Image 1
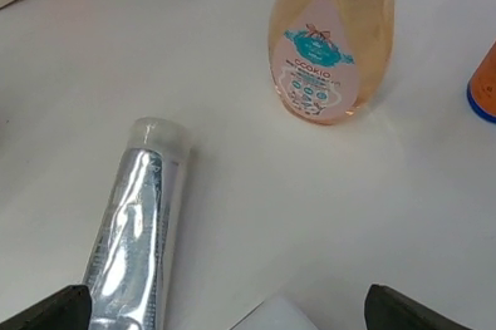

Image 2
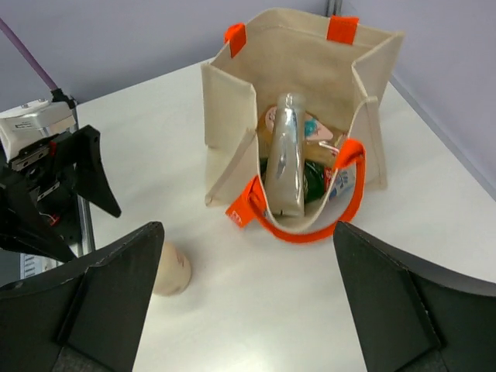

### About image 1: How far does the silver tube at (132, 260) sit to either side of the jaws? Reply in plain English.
67 mm to the left, roughly.

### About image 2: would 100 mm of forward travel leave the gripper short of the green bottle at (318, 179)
Yes.

